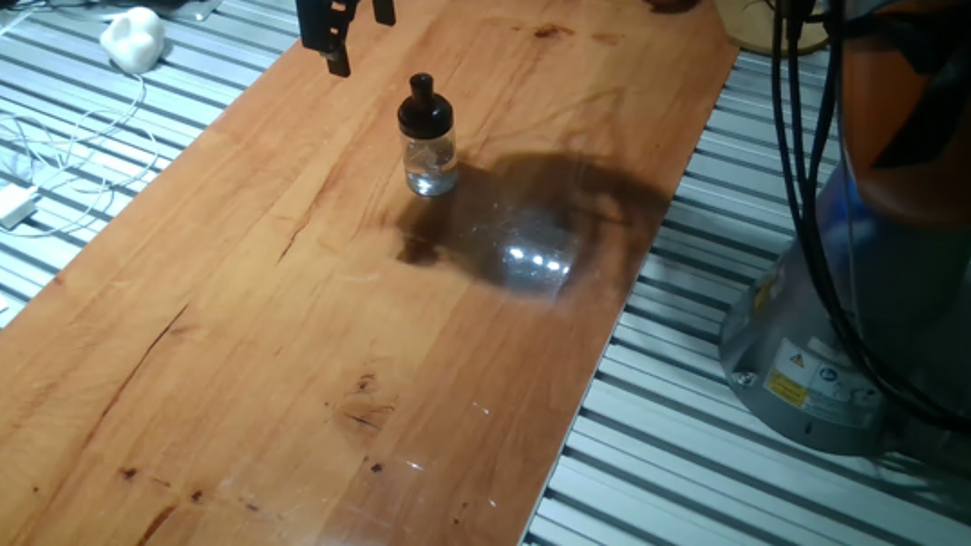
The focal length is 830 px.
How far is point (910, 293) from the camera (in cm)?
64.4
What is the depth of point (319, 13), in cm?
73.1
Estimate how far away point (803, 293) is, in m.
0.69
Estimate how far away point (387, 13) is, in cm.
85.2
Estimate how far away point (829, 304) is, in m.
0.67
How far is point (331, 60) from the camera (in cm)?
78.9
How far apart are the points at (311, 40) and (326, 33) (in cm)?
1.9
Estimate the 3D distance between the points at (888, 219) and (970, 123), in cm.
7.8
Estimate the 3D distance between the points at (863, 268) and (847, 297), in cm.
2.6
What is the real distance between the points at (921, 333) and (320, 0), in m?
0.56
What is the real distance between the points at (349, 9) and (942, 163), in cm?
50.2
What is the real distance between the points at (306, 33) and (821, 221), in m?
0.48
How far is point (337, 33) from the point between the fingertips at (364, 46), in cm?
7.3
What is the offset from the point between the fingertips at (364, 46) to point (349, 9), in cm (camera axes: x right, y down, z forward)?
-0.3, -1.7, -7.6
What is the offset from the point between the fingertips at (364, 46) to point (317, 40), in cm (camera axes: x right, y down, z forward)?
-3.2, 1.2, -8.1
